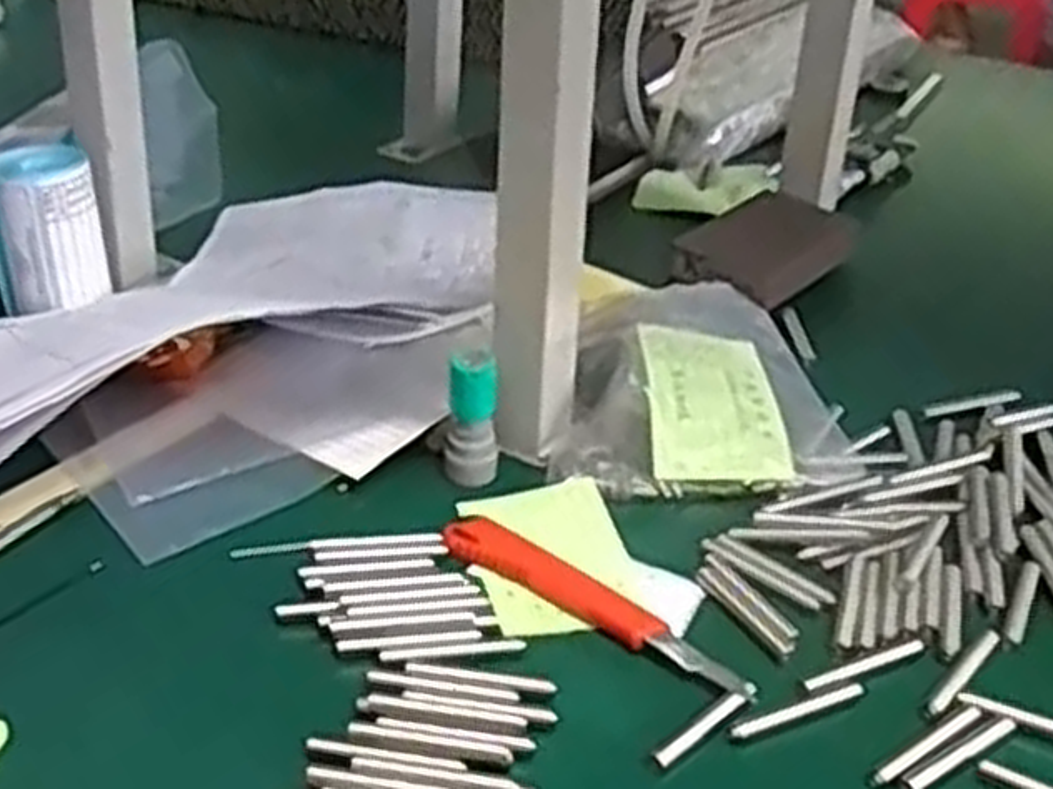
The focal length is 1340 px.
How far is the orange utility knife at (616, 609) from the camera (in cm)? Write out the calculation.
Edges: (444, 527), (756, 690)
Real size parallel to the image plane ≈ 14.5 cm
Size in the image = sqrt((756 - 444)^2 + (690 - 527)^2) = 352 px
Distance = focal length * real size / size in the image = 1340 * 14.5 / 352 = 55.2 cm
